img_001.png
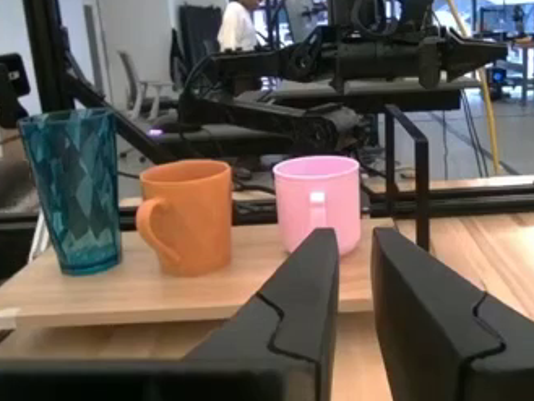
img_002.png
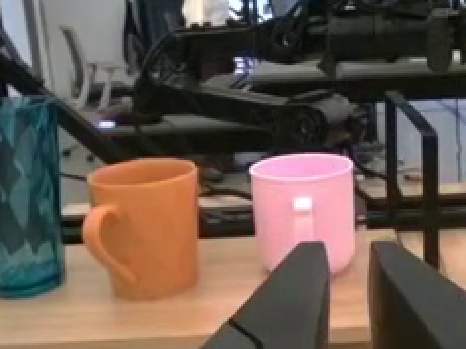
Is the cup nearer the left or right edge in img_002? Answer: Right
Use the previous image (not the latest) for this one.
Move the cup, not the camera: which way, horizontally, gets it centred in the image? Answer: Right
